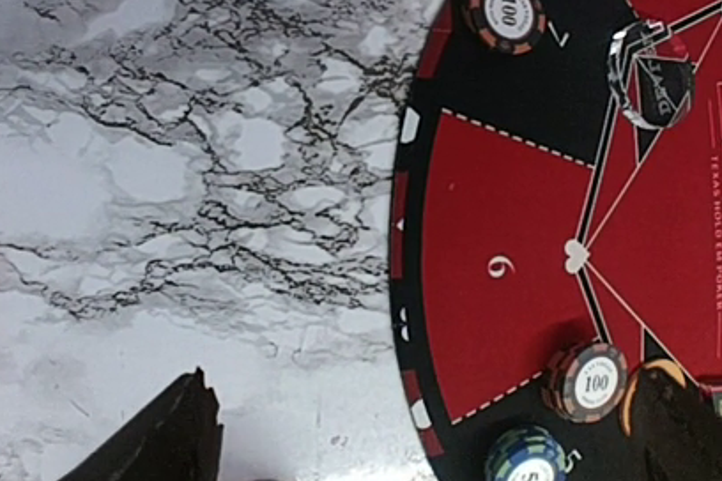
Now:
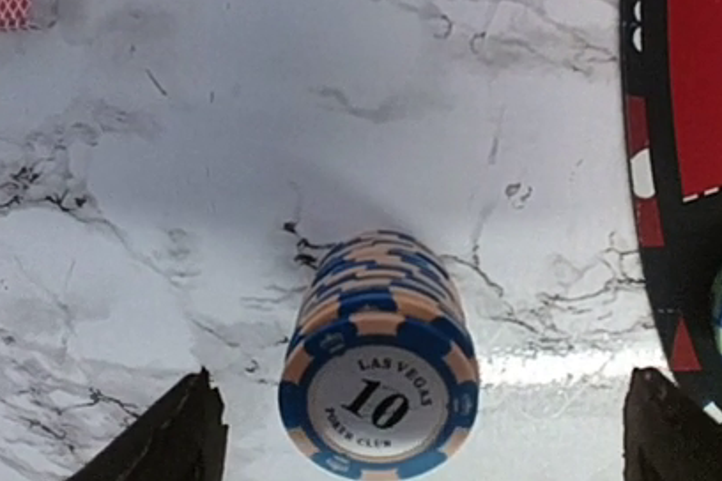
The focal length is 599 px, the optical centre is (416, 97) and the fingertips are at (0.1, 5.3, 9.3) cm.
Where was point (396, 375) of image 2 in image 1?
out of view
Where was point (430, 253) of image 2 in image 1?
out of view
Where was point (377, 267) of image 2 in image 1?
out of view
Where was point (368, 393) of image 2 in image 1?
out of view
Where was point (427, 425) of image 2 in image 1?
out of view
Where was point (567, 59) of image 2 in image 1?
[358, 354]
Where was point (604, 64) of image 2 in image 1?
[384, 352]
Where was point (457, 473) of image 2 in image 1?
out of view
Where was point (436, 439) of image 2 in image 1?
out of view
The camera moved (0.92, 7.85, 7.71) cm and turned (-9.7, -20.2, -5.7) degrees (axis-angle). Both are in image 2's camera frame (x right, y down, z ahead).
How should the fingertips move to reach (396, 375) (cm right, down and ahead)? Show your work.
Match in image 1: out of view, so can't triangulate
Depth ~ 10.7 cm
Right of the camera ~ -0.4 cm
Down from the camera ~ 5.4 cm
Offset = (right, down, depth) - fingertips = (-0.4, 5.4, 10.7) - (0.1, 5.3, 9.3) = (-0.5, 0.1, 1.4) cm
Between the fingers? maybe
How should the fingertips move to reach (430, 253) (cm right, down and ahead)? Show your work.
Match in image 1: out of view, so can't triangulate
Depth ~ 15.6 cm
Right of the camera = (x - centre x) * depth / focal length = (430 - 416) * 15.6 / 599 = 0.4 cm
Down from the camera = (y - centre y) * depth / focal length = (253 - 97) * 15.6 / 599 = 4.1 cm
Offset = (right, down, depth) - fingertips = (0.4, 4.1, 15.6) - (0.1, 5.3, 9.3) = (0.3, -1.2, 6.3) cm
Between the fingers? no
